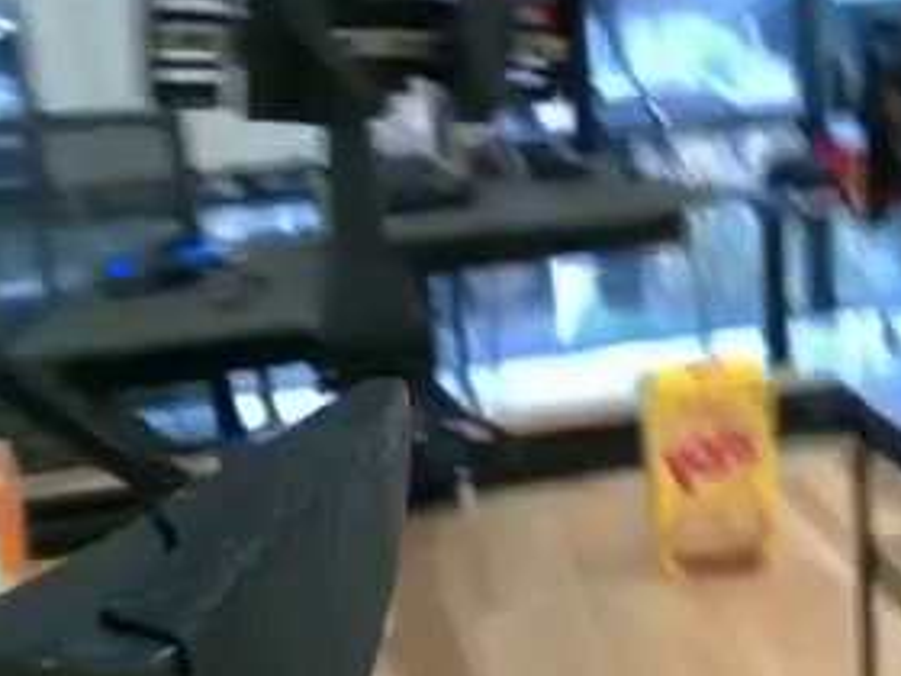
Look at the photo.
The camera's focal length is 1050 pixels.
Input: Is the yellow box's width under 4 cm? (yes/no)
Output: no
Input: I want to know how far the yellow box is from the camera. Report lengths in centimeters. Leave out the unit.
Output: 62.0
